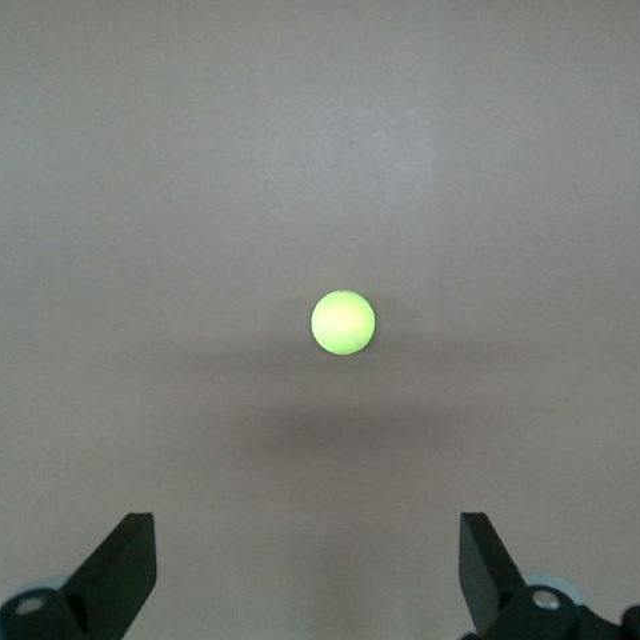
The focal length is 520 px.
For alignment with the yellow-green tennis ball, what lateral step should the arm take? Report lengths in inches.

0.4 right

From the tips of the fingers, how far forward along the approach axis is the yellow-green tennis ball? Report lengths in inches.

14.0

